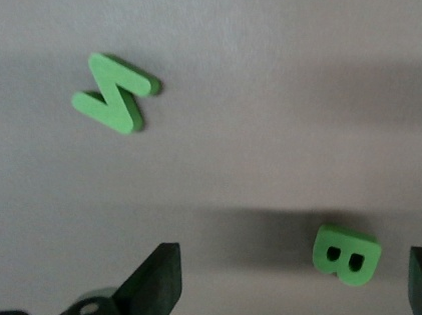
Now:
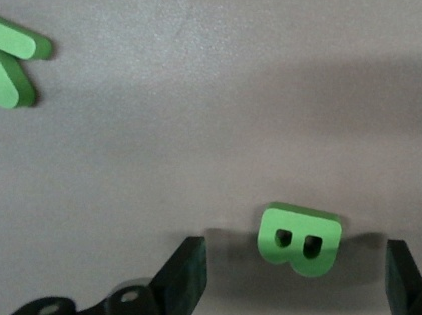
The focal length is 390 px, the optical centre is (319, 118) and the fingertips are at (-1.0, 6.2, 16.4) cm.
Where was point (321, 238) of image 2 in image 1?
[363, 256]
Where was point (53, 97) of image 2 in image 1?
[157, 126]
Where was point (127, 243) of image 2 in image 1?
[203, 247]
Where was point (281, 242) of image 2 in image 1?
[331, 257]
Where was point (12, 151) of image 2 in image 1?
[121, 166]
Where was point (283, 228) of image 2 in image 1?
[334, 246]
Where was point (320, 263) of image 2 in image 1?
[361, 275]
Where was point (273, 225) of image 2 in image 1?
[325, 243]
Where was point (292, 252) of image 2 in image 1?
[340, 265]
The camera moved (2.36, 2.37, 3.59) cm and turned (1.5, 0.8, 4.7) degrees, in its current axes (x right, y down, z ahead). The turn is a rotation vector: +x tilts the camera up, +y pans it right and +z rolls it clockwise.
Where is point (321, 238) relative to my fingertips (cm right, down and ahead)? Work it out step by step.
Match in image 1: (363, 256)
Lens distortion: small
Corrected for the turn = (363, 256) rotated by (-1.5, -0.8, -4.7) degrees = (370, 263)
Parallax in x = 370 − 321 = 49 px
Pixels from centre = 370 − 319 = 51 px
Depth = (focal length × move right − pixels from centre × move ahead) ÷ parallax = (390 × 2.36 − 51 × 3.59) ÷ 49 = (920.4 − 183.09) ÷ 49 = 737.31 ÷ 49 = 15.0 cm
Right of the camera = (x − centre x) × depth ÷ focal length = (321 − 319) × 15.0 ÷ 390 = 0.1 cm
Down from the camera = (y − centre y) × depth ÷ focal length = (238 − 118) × 15.0 ÷ 390 = 4.6 cm
From the fingertips = (right, down, depth) − fingertips = (0.1, 4.6, 15.0) − (-1.0, 6.2, 16.4) = (1.1, -1.6, -1.4) cm
Would closing now pinch that exact spot? maybe
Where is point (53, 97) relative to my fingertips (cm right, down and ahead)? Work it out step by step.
Match in image 1: (157, 126)
Lens distortion: small
Corrected for the turn = (157, 126) rotated by (-1.5, -0.8, -4.7) degrees = (152, 150)
Parallax in x = 152 − 53 = 99 px
Pixels from centre = 152 − 319 = -167 px
Depth = (focal length × move right − pixels from centre × move ahead) ÷ parallax = (390 × 2.36 − (-167) × 3.59) ÷ 99 = (920.4 − (-599.53)) ÷ 99 = 1519.93 ÷ 99 = 15.4 cm
Right of the camera = (x − centre x) × depth ÷ focal length = (53 − 319) × 15.4 ÷ 390 = -10.5 cm
Down from the camera = (y − centre y) × depth ÷ focal length = (97 − 118) × 15.4 ÷ 390 = -0.8 cm
From the fingertips = (right, down, depth) − fingertips = (-10.5, -0.8, 15.4) − (-1.0, 6.2, 16.4) = (-9.5, -7.0, -1.0) cm
Would closing now pinch that exact spot? no
